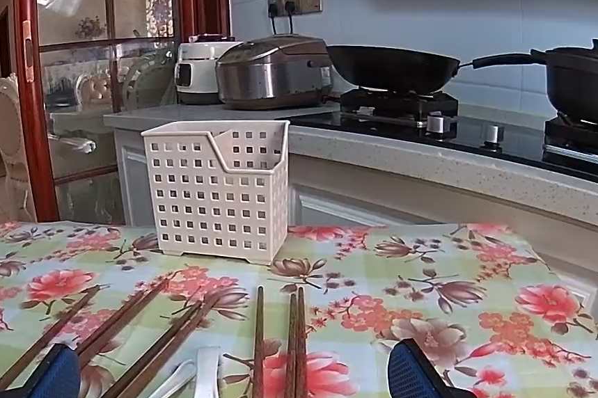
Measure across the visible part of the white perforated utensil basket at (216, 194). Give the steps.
Actual size ≈ 16.2 cm
Edges: (216, 120), (216, 256)
Size in pixels = 256 − 120 = 136 px
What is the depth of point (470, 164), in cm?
50.5
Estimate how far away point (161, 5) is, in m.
1.580
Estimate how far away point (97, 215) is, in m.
1.659
